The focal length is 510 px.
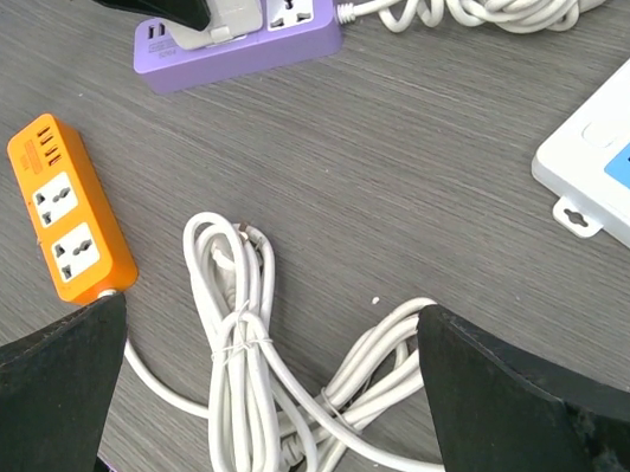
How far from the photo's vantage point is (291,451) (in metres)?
0.28

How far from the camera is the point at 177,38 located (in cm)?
36.2

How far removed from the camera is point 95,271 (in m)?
0.34

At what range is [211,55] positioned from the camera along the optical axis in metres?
0.37

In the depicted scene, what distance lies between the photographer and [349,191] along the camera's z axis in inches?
13.73

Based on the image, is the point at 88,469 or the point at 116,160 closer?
the point at 88,469

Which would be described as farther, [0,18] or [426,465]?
[0,18]

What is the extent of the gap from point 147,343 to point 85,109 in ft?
0.71

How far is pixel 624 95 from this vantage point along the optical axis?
0.29m

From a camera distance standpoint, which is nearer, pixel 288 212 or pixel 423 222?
pixel 423 222

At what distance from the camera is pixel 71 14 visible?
471mm

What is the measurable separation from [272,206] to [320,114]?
7.5 cm

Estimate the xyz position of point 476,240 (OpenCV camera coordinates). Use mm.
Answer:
(97, 3, 318)

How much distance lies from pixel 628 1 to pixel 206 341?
34.8 cm

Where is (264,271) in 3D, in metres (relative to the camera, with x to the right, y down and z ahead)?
(-0.032, 0.022, 0.321)

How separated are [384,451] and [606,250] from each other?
0.17 m

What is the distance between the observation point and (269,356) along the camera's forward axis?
288mm
